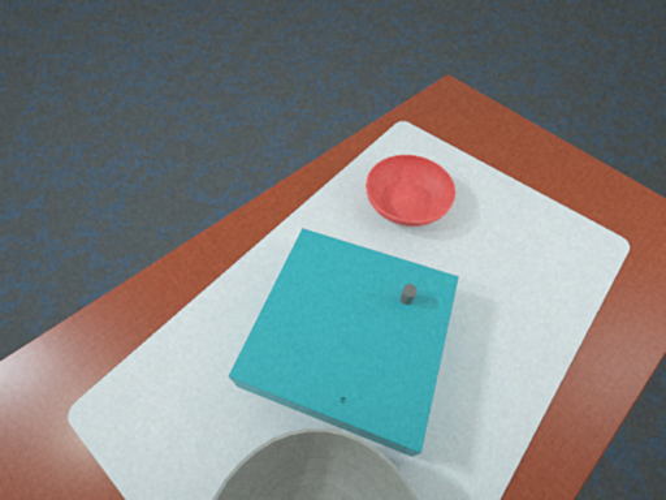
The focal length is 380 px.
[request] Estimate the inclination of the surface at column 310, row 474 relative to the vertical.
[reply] ~53°
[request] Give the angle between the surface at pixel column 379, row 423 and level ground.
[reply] ~0°
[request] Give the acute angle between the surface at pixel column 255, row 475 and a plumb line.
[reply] ~32°
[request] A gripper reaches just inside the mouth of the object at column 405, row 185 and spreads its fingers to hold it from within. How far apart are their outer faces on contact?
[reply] ~5 inches
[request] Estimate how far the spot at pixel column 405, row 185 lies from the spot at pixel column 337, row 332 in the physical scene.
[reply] ~10 inches
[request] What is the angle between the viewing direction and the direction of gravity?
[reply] ~32°
